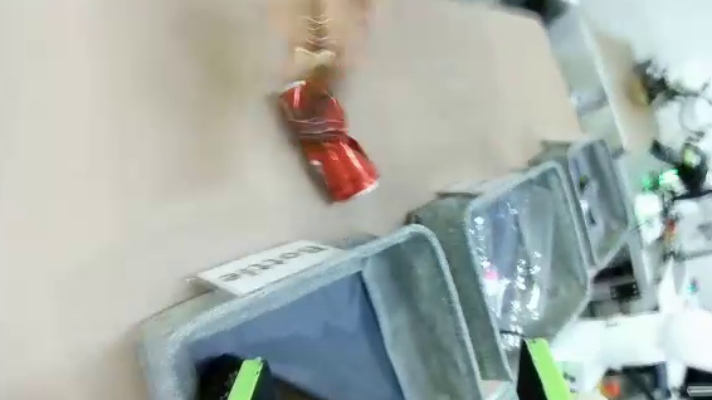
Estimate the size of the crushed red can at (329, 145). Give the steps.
Actual size ≈ 12.7 cm
Opposite edges: (295, 82), (357, 195)
Size in pixels = √((357 - 295)² + (195 - 82)²) = 129 px
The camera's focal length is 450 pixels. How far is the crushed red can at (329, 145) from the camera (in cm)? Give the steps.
Depth = focal length · actual size / size in pixels = 450 · 12.7 / 129 = 44.3 cm
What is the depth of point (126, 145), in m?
0.345
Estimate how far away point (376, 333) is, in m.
0.475
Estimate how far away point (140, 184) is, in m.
0.349
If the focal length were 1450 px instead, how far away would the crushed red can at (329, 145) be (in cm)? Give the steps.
Depth = focal length · actual size / size in pixels = 1450 · 12.7 / 129 = 142.8 cm
